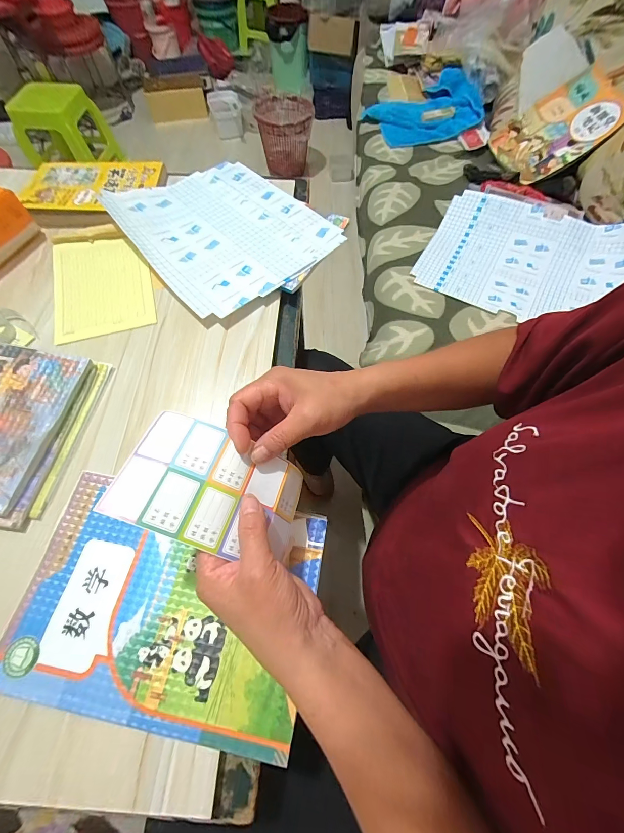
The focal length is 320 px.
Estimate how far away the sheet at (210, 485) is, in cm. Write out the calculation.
Edges: (107, 487), (288, 553)
Physical size ≈ 15.1 cm
Size in pixels = √((288 - 107)² + (553 - 487)²) = 193 px
Depth = focal length × physical size / size in pixels = 320 × 15.1 / 193 = 25.0 cm
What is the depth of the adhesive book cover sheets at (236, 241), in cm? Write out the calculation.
Edges: (107, 190), (221, 319)
Physical size ≈ 26.3 cm
Size in pixels = √((221 - 107)² + (319 - 190)²) = 172 px
Depth = focal length × physical size / size in pixels = 320 × 26.3 / 172 = 48.9 cm
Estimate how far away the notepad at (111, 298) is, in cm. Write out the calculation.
Edges: (102, 239), (102, 336)
Physical size ≈ 13.8 cm
Size in pixels = 336 - 239 = 97 px
Depth = focal length × physical size / size in pixels = 320 × 13.8 / 97 = 45.5 cm
